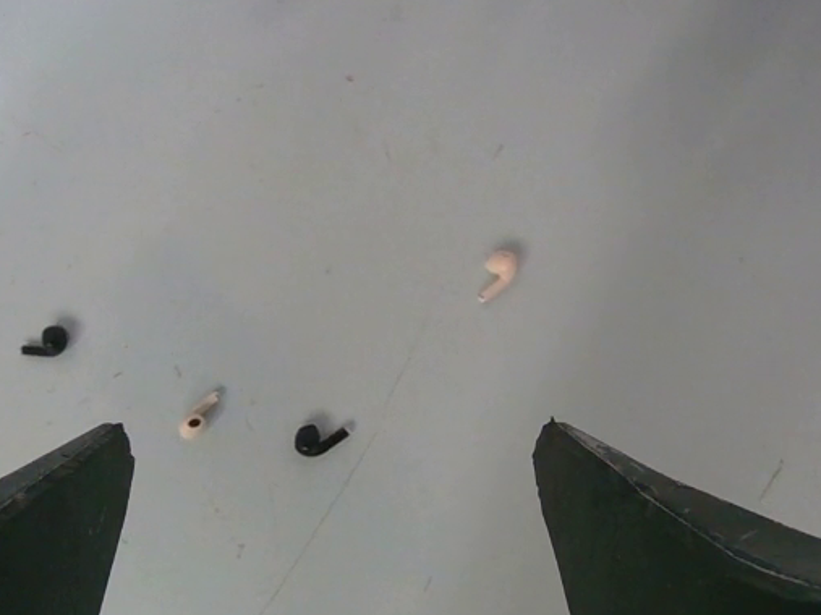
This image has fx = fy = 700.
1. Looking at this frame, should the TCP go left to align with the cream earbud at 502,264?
Nope
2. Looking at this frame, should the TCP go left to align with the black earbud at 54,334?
Yep
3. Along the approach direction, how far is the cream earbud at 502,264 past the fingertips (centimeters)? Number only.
21.7
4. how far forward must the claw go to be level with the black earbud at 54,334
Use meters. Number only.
0.195
